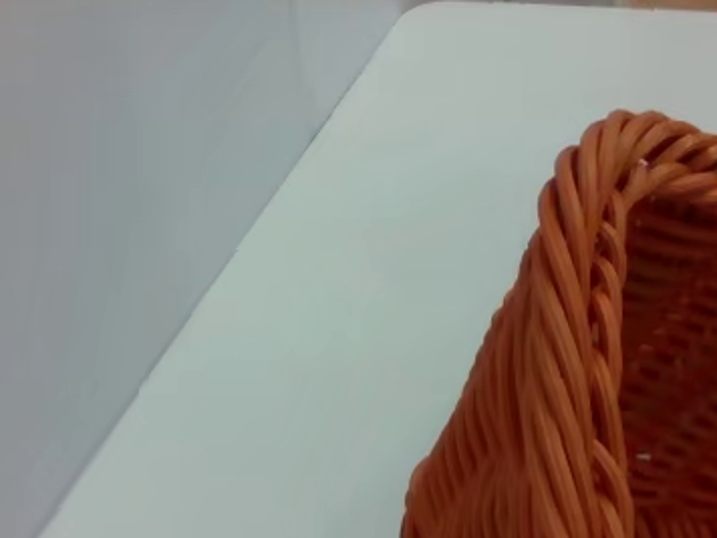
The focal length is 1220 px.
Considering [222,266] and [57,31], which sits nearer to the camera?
[57,31]

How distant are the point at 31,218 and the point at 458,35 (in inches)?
16.29

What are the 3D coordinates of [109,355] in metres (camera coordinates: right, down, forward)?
(-0.109, 0.038, 0.529)

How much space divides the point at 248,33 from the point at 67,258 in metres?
0.189

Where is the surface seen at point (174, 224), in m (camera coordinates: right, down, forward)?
(-0.087, -0.021, 0.574)

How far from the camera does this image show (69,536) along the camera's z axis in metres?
0.491

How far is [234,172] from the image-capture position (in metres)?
0.630

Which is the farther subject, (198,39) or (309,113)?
(309,113)

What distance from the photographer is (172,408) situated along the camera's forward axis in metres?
0.549

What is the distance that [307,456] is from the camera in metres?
0.520

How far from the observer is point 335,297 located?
602 millimetres

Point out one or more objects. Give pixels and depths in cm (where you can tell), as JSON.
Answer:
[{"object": "orange basket", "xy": [669, 530]}, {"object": "table", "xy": [287, 470], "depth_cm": 51.4}]

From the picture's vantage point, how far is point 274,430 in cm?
53.4

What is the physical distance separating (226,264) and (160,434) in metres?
0.122

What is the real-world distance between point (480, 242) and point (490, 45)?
0.205m

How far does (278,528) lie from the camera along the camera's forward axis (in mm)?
489

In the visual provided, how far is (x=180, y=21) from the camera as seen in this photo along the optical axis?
560 mm

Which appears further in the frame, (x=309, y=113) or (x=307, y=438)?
(x=309, y=113)
